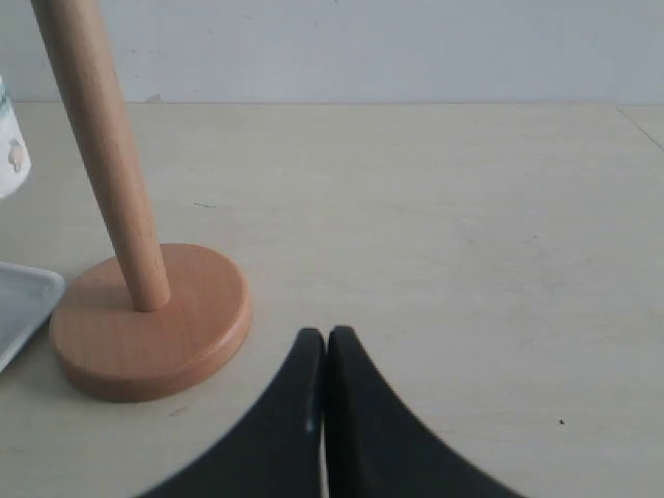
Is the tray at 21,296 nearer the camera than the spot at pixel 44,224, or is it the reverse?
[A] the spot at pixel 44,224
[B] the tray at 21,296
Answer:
B
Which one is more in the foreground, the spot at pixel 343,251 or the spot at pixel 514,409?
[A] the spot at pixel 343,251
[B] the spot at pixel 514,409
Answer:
B
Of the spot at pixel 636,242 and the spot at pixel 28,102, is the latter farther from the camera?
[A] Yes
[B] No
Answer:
A
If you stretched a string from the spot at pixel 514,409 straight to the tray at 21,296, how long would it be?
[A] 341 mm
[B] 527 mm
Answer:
A
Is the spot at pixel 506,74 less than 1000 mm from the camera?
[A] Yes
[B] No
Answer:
A
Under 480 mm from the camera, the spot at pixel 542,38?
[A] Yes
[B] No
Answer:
B
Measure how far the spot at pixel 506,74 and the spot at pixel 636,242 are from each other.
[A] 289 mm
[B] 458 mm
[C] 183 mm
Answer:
A
